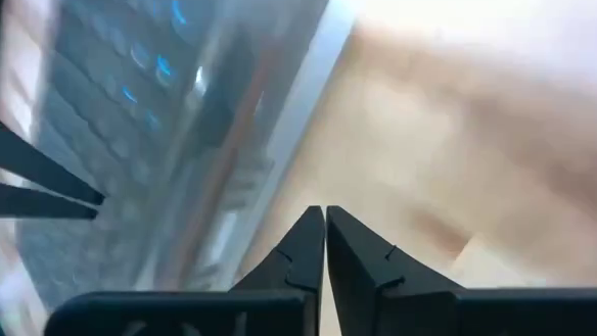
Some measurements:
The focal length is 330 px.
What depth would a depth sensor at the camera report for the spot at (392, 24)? 13 cm
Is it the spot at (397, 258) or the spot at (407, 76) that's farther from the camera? the spot at (407, 76)
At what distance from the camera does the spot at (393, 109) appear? 13 cm
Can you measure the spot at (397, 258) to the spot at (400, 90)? 8 cm
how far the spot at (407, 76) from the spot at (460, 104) 2 cm
